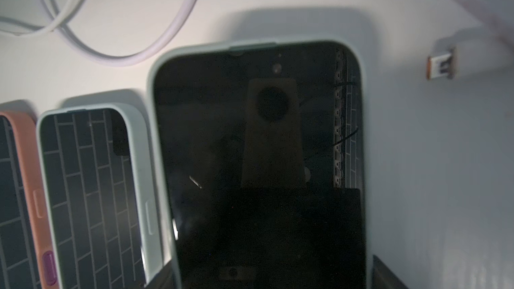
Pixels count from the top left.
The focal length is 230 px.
gripper lateral delta to the phone at <12, 228> (centimeters; use signs: + is left): +16.9
end effector approach offset of the phone at <12, 228> (centimeters): 4.4
